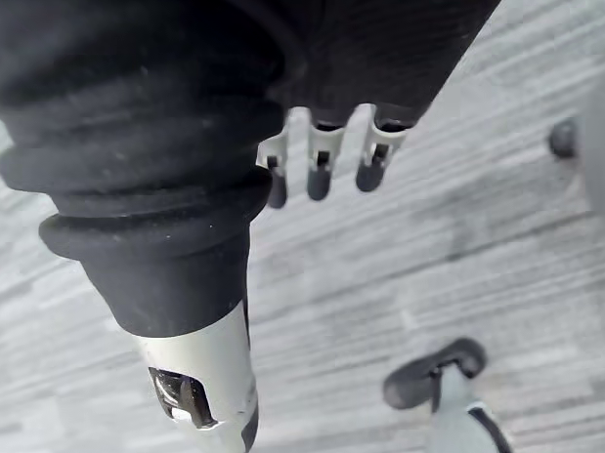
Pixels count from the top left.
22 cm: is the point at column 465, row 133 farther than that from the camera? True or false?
true

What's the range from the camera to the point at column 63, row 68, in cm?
approx. 7.9 cm

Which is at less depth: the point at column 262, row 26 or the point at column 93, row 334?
the point at column 262, row 26

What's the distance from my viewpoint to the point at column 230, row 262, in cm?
approx. 13.0 cm

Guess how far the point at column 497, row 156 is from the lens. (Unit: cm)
approx. 49.3 cm

